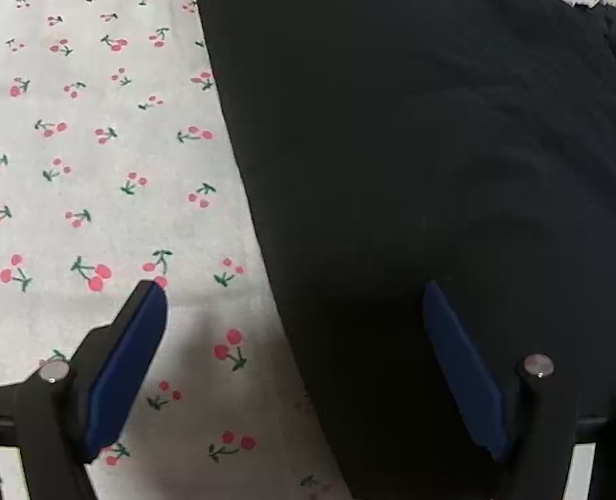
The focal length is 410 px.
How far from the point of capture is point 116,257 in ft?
0.566

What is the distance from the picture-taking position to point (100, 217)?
17.6 centimetres

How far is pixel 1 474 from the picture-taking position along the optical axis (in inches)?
4.67

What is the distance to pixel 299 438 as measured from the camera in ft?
0.563

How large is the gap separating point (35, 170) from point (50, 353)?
0.091 metres

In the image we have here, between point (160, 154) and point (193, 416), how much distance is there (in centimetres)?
12.7

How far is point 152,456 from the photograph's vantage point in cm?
14.9

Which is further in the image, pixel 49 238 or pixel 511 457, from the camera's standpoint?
pixel 49 238

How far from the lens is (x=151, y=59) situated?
0.218m

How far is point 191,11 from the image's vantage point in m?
0.239

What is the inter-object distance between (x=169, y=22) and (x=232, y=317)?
192mm

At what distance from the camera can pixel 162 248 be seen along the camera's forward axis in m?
0.181

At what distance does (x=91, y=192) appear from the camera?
0.586 ft

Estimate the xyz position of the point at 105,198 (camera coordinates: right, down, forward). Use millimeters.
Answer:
(-96, -22, 180)

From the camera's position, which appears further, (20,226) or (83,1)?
(83,1)

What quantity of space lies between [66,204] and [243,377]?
0.375ft

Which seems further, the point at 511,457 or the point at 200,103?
the point at 200,103

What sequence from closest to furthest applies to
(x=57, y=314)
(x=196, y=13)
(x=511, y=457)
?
(x=511, y=457) → (x=57, y=314) → (x=196, y=13)

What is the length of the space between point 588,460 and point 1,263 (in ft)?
1.103

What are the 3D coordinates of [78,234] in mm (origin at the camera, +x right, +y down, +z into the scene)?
(-104, -4, 170)

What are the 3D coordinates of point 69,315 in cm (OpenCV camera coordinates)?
(-10.1, 3.2, 15.6)

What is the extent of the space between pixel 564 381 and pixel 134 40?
0.270 m

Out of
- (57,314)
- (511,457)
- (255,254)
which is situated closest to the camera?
(511,457)
